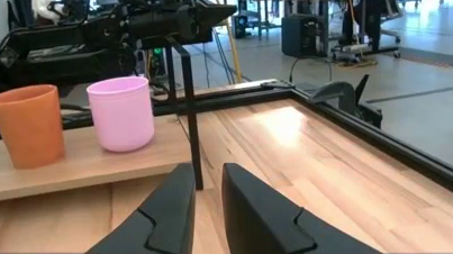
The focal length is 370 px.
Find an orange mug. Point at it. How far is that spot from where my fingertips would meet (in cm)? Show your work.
Where the fingertips would meet: pixel (213, 176), depth ≈ 10.9 cm
Orange mug: pixel (25, 107), depth ≈ 45.5 cm
Forward = object depth - fingertip depth = 45.5 - 10.9 = 34.6 cm
Right of the fingertips ≈ -20.2 cm
Down from the fingertips ≈ -2.7 cm
Distance = √(forward² + right² + down²) = √(34.6² + (-20.2)² + (-2.7)²) = 40.2 cm
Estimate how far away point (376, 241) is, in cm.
35.4
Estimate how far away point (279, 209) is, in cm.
7.6
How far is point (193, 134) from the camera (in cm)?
45.4
